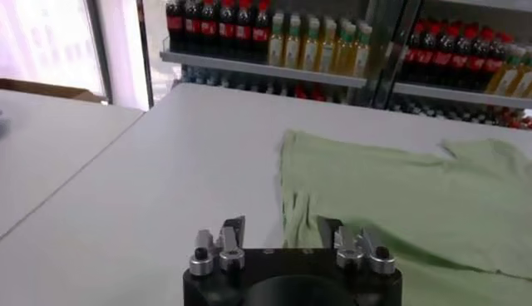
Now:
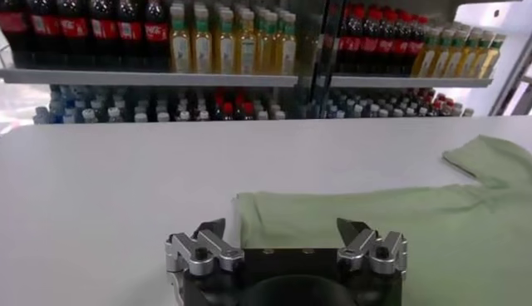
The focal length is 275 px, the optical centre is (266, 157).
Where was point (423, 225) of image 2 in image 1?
[388, 167]
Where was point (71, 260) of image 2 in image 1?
[204, 136]
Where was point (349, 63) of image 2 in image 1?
[419, 74]
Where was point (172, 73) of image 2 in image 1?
[266, 65]
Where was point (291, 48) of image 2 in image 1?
[364, 55]
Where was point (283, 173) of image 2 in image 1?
[314, 128]
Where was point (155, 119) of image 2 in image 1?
hidden
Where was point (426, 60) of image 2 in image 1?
[506, 78]
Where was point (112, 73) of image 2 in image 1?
[225, 61]
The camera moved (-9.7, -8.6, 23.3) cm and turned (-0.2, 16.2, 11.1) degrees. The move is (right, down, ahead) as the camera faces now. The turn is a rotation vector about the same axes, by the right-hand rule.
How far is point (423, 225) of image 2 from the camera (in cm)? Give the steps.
Same point in image 1: (388, 167)
Lens distortion: small
Corrected for the turn = (388, 167) rotated by (0.2, -16.2, -11.1) degrees = (303, 151)
Parallax in x = 303 - 423 = -120 px
Pixels from centre = 303 - 266 = 37 px
Depth = (focal length * move right - pixels from centre * move ahead) / parallax = (275 * (-9.7) - 37 * 23.3) / (-120) = (-2667.5 - 862.1) / (-120) = -3529.6 / (-120) = 29.4 cm
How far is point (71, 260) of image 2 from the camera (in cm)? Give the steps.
Same point in image 1: (204, 136)
Lens distortion: small
Corrected for the turn = (204, 136) rotated by (0.2, -16.2, -11.1) degrees = (111, 154)
Parallax in y = 154 - 260 = -106 px
Pixels from centre = 154 - 157 = -3 px
Depth = (focal length * move down - pixels from centre * move ahead) / parallax = (275 * (-8.6) - (-3) * 23.3) / (-106) = (-2365 - (-69.9)) / (-106) = -2295.1 / (-106) = 21.7 cm
